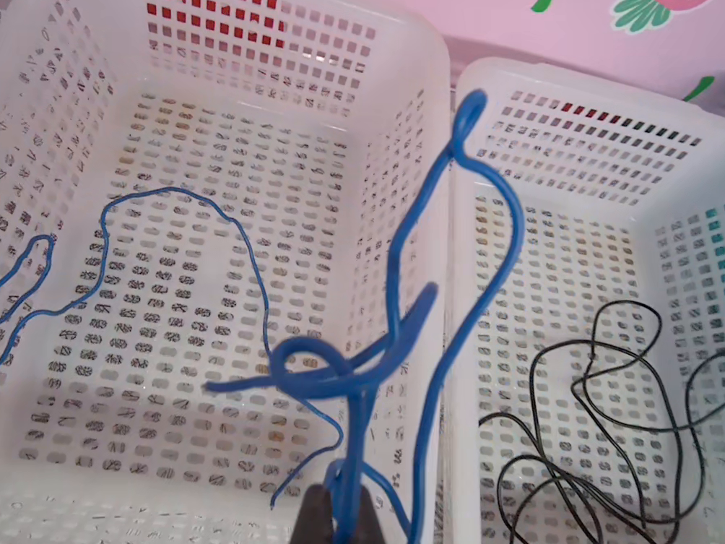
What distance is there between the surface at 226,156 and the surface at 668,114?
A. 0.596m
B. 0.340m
B.

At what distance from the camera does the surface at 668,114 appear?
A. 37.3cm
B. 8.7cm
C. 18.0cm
A.

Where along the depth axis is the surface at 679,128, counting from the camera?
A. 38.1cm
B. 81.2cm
A.

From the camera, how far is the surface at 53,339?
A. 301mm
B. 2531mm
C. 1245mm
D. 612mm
A.

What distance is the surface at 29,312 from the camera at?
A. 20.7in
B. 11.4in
B.

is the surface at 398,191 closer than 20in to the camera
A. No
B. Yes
B.

